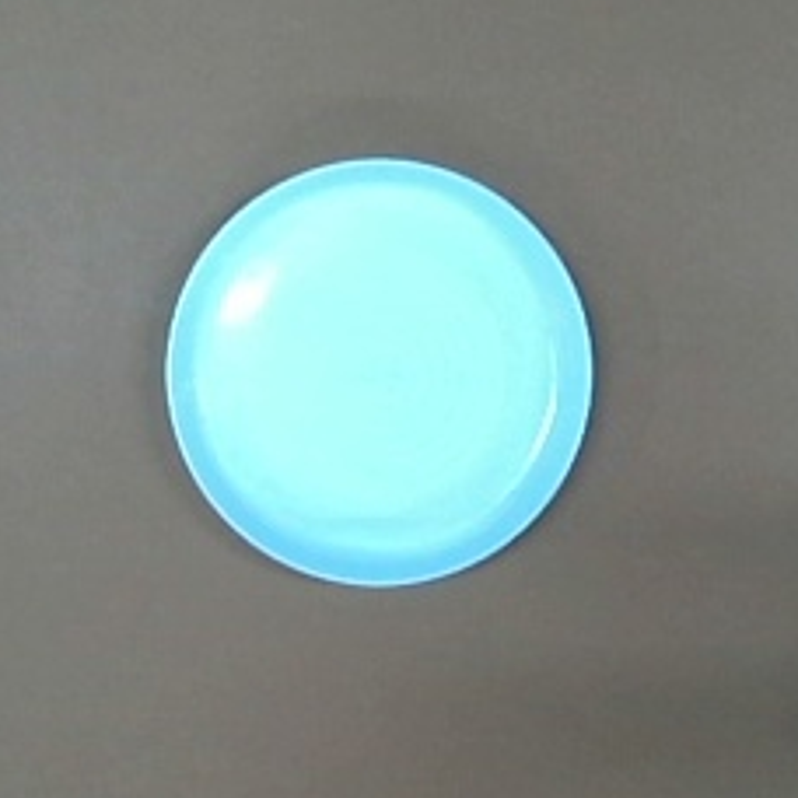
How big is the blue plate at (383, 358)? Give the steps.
True span ≈ 18.6 cm
Edge pixels: (379, 162), (379, 586)
Span in pixels = 586 − 162 = 424 px
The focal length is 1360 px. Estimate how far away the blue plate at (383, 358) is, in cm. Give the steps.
Depth = focal length × true span ÷ span in pixels = 1360 × 18.6 ÷ 424 = 59.7 cm
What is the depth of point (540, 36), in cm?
60.0
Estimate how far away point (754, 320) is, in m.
0.617
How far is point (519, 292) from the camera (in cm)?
60.1
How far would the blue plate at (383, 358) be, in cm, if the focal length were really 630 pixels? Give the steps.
Depth = focal length × true span ÷ span in pixels = 630 × 18.6 ÷ 424 = 27.6 cm
